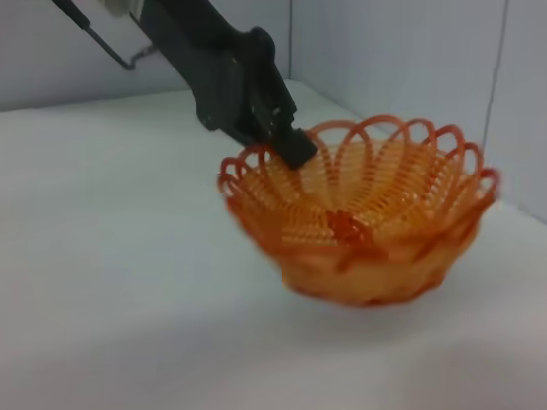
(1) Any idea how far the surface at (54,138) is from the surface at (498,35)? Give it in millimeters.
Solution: 475 millimetres.
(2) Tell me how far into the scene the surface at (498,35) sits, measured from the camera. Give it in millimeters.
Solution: 583 millimetres.
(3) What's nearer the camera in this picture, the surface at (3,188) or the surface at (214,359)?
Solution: The surface at (214,359).
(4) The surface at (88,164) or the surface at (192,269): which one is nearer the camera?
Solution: The surface at (192,269).
